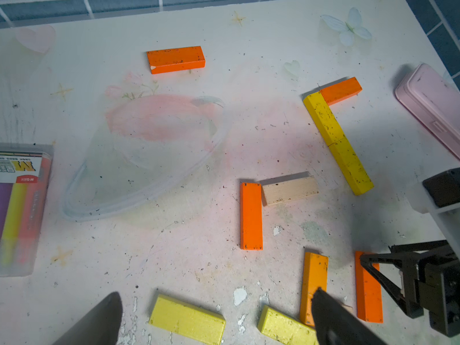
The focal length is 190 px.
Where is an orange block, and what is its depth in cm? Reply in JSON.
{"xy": [179, 59], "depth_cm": 31.1}
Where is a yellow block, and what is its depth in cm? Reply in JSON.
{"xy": [177, 316], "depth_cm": 23.2}
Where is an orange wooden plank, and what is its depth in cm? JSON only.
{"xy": [369, 288], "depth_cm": 27.7}
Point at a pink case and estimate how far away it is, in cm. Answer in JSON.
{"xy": [434, 101], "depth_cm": 35.9}
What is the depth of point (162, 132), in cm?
29.3
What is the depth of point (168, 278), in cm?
25.1
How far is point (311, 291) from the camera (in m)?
0.263
